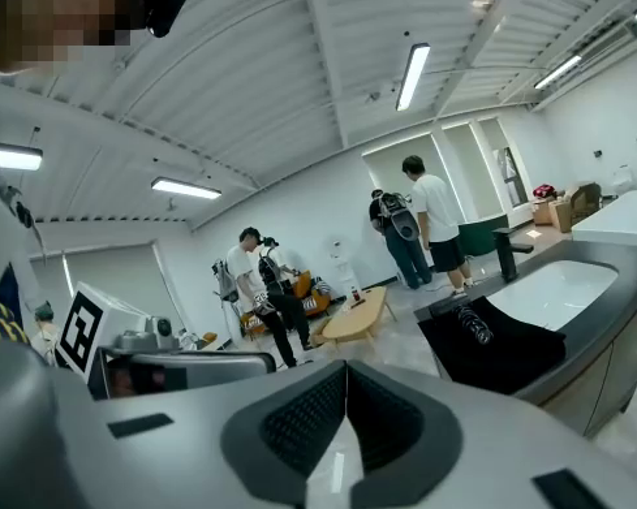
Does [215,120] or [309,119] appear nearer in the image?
[215,120]

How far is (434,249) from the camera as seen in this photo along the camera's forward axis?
183.7 centimetres

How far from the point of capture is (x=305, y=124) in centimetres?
262.7

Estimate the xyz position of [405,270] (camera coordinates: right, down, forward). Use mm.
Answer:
(1315, 231, 2766)

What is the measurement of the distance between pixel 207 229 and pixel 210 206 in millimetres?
526

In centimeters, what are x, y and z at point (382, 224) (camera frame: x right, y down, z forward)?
(95.7, -46.4, 284.9)

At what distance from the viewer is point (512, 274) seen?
1.638 feet

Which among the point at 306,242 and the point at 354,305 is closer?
the point at 354,305

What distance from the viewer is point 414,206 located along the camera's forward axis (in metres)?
1.777

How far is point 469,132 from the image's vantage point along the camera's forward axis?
3.065 metres

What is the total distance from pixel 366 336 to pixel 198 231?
4.350 meters

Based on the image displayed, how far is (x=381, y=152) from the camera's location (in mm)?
3462

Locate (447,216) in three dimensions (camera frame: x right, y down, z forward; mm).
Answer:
(1275, -396, 1691)

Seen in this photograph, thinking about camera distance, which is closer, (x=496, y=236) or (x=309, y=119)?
(x=496, y=236)

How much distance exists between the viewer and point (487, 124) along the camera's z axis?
2.914 meters

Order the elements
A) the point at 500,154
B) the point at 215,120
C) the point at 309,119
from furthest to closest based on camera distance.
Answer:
1. the point at 500,154
2. the point at 309,119
3. the point at 215,120

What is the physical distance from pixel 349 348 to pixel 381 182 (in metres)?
2.968

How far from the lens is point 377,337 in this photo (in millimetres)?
1944

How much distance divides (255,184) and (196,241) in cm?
198.3

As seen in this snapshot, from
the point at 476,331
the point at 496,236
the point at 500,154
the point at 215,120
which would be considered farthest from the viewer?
the point at 500,154

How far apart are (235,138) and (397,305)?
10.372ft

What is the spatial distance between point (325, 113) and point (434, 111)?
225.0cm

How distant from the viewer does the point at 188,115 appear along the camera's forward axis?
1.648 meters
